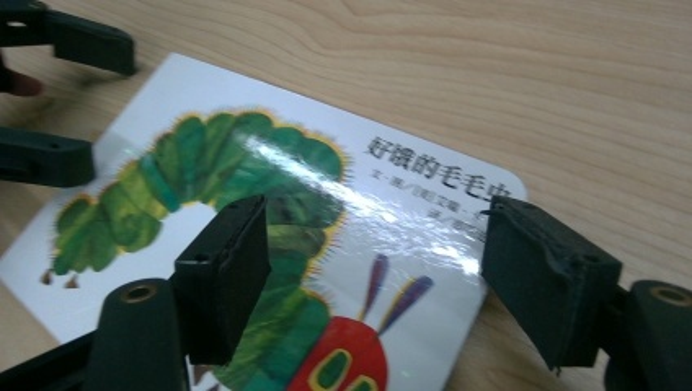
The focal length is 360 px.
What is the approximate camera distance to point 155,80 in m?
0.19

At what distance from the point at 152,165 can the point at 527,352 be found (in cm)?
17.2

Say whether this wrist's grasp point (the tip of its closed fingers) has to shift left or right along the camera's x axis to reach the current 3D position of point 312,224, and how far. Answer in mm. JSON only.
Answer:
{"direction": "left", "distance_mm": 21}

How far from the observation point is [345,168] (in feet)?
0.46

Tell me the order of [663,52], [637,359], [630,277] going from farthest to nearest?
[663,52] > [630,277] > [637,359]

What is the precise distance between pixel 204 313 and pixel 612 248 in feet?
0.39

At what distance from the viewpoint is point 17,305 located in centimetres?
16.1

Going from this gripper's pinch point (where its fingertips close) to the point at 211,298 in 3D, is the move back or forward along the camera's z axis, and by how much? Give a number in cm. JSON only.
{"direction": "back", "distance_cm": 5.1}

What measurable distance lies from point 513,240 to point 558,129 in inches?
2.78

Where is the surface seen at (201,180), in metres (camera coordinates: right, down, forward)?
(-0.064, -0.007, 0.158)

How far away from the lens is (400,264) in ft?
0.40

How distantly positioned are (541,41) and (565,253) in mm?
115

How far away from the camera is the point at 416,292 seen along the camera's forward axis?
0.12 meters

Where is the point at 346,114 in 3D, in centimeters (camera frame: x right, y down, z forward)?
(0.1, -3.5, 15.0)

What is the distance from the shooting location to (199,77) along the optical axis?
0.606 feet

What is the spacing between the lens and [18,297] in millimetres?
162

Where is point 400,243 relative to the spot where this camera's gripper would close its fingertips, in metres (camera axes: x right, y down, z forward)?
(0.010, 0.008, 0.011)

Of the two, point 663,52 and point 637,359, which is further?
point 663,52

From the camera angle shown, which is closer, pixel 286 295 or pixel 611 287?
pixel 611 287

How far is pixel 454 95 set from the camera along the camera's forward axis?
0.483 ft

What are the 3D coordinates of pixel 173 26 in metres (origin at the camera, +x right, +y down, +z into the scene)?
(-0.106, -0.105, 0.218)

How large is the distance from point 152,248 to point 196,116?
66 millimetres

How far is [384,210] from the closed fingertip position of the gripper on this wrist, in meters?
0.02

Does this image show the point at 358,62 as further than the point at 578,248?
Yes

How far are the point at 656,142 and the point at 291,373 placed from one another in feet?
0.47

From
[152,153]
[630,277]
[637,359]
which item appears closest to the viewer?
[637,359]

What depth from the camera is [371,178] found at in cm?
13.6
